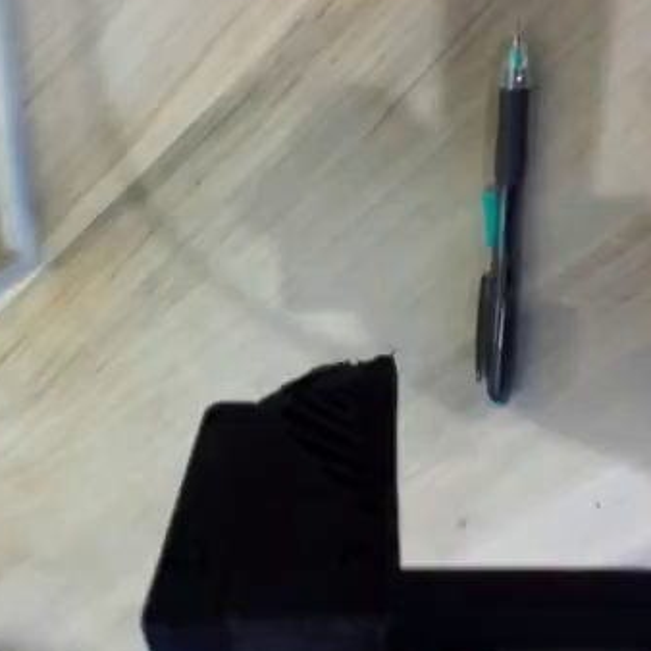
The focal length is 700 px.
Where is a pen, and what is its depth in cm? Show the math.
Pixel: (505, 193)
Opposite edges: (493, 399), (512, 39)
Apparent size = sqrt((512 - 493)^2 + (399 - 39)^2) = 361 px
Actual size: about 14.0 cm
Distance = focal length * actual size / apparent size = 700 * 14.0 / 361 = 27.1 cm
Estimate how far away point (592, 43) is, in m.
0.249
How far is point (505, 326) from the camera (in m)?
0.285
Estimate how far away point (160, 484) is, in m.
0.334
